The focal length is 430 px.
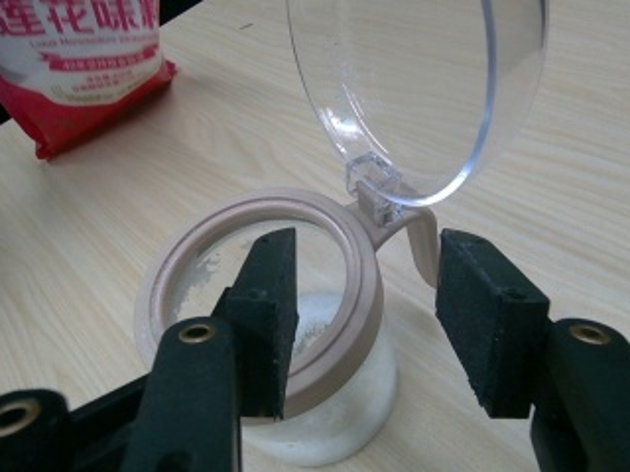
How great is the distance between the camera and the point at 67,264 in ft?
0.954

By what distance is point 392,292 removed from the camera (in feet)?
0.737

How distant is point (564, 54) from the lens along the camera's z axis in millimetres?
310

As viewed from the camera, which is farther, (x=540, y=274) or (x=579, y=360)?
(x=540, y=274)

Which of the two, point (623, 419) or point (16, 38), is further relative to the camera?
point (16, 38)

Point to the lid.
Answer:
(418, 89)

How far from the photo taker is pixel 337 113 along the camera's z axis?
139mm

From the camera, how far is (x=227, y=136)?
337 millimetres

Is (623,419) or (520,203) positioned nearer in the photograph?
(623,419)

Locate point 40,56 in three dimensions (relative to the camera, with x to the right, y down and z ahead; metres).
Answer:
(-0.190, -0.125, 0.301)

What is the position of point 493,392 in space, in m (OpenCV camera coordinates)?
(0.032, 0.028, 0.076)

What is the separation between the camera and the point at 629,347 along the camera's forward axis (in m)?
0.064

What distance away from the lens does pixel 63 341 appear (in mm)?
253

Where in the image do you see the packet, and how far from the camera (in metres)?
[63, 59], 0.308 metres

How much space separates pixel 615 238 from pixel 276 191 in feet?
0.591

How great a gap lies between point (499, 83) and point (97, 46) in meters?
0.325

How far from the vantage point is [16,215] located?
0.335 m

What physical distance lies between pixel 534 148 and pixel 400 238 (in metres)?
0.107

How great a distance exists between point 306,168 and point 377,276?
17.9cm
